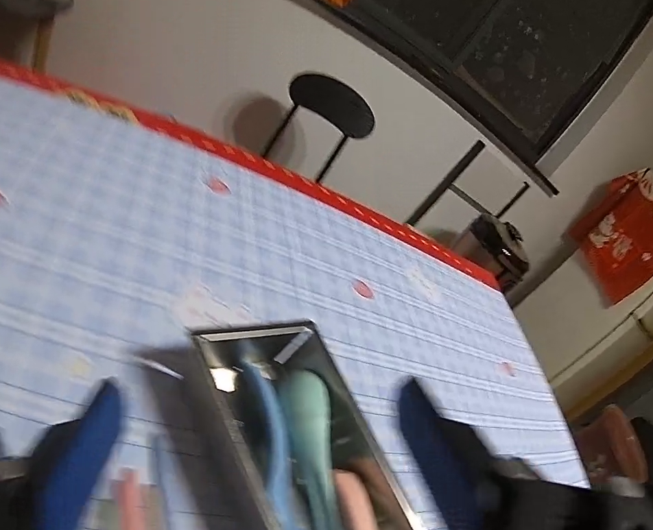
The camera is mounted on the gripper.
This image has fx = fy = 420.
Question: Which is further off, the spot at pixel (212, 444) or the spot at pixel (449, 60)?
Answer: spot at pixel (449, 60)

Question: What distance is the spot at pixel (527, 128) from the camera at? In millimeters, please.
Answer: 1609

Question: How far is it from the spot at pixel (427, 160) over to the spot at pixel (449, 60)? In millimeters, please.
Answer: 373

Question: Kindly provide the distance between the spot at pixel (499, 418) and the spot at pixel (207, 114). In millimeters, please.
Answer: 1100

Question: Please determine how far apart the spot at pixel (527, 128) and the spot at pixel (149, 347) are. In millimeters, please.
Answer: 1806

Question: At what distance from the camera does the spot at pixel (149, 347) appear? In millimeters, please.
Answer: 238

